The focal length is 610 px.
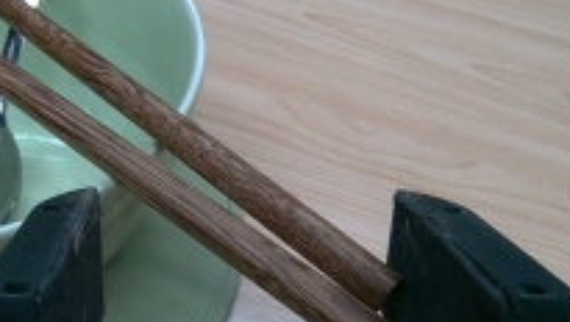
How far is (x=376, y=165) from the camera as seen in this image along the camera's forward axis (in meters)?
0.23

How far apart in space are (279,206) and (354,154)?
0.457 feet

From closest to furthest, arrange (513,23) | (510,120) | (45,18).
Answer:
(45,18)
(510,120)
(513,23)

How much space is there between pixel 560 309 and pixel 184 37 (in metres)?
0.11

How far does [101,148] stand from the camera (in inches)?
3.78

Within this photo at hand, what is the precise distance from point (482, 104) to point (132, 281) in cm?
16.5

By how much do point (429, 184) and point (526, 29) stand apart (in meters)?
0.12

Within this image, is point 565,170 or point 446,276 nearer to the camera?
point 446,276

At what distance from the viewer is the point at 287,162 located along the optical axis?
0.721ft

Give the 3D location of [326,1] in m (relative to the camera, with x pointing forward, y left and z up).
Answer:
(0.294, -0.018, 0.074)

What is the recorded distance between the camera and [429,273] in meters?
0.09

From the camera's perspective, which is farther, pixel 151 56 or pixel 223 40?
pixel 223 40

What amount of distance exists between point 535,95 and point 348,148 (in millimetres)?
94

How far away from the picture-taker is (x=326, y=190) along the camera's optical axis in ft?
0.70

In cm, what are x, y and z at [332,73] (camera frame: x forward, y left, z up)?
(25.9, -1.8, 3.5)

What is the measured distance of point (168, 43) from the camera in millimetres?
160

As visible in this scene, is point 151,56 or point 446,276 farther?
point 151,56

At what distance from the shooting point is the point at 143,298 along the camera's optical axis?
0.17 m

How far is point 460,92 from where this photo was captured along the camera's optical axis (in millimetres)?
265

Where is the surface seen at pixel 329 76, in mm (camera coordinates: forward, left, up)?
(257, -17, 34)

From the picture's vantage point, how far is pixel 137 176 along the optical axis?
93mm

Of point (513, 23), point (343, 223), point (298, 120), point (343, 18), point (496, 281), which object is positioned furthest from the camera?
point (513, 23)

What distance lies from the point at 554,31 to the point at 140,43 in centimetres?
21.6
